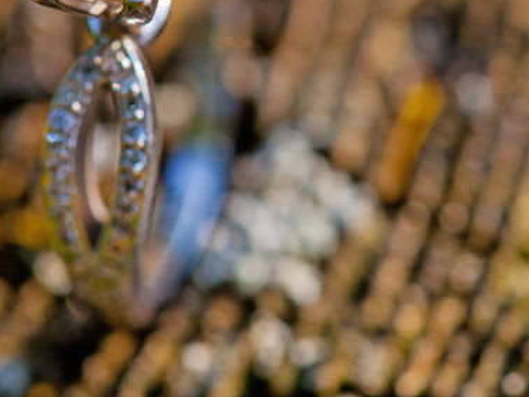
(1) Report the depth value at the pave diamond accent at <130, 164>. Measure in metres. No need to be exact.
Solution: 0.06 meters
